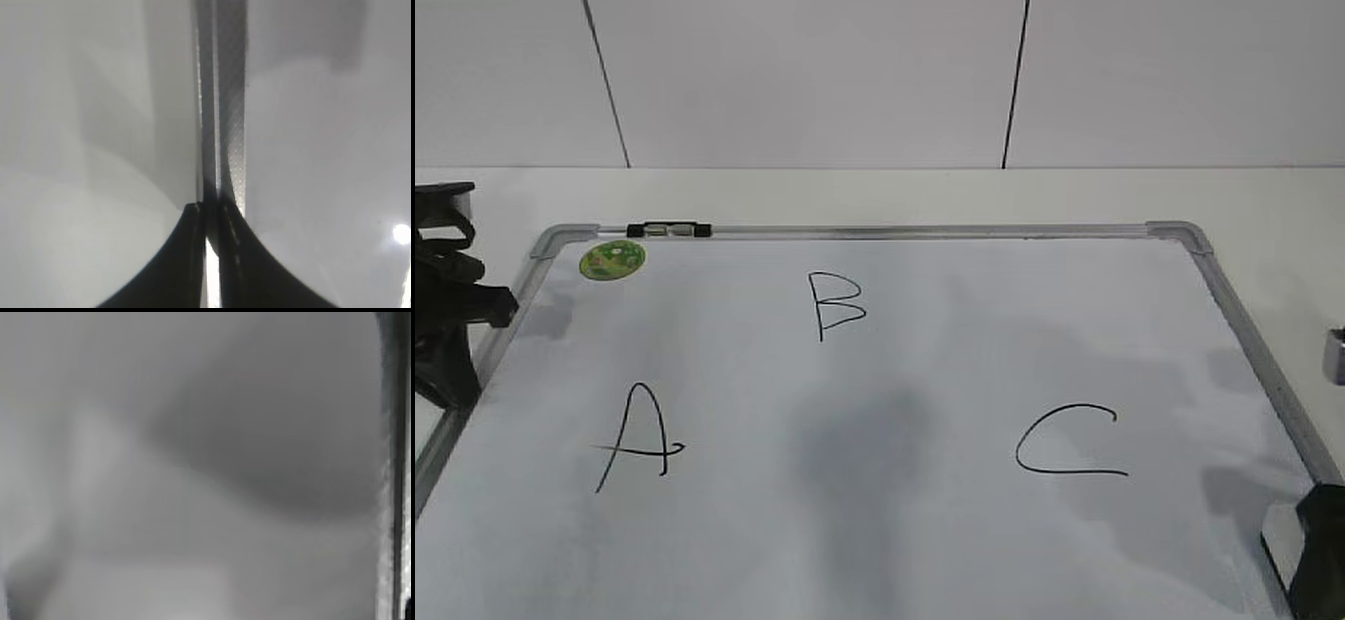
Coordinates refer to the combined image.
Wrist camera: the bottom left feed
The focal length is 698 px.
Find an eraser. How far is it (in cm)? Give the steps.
Location: (188, 471)
Edges: (2, 557), (377, 557)
Apparent size = 377 − 2 = 375 px
Physical size ≈ 6.0 cm
Distance = focal length × physical size / apparent size = 698 × 6.0 / 375 = 11.2 cm
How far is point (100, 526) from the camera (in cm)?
11.1
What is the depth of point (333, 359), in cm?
10.1
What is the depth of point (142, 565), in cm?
11.2
